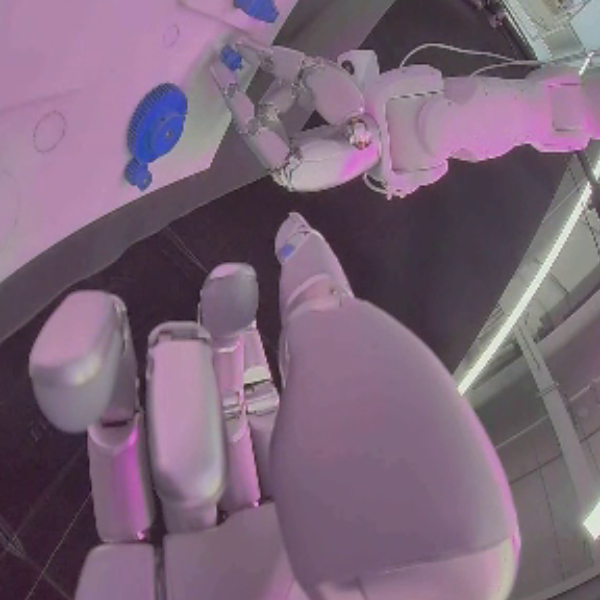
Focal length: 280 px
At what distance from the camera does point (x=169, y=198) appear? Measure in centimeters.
35.8 centimeters

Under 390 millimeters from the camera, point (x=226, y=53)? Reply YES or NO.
YES

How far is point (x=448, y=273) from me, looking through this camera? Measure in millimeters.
1041 millimeters

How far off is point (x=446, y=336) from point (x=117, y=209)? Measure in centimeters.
124.3 centimeters

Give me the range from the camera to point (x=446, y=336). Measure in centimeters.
114.4 centimeters

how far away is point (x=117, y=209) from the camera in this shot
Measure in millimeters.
255 millimeters

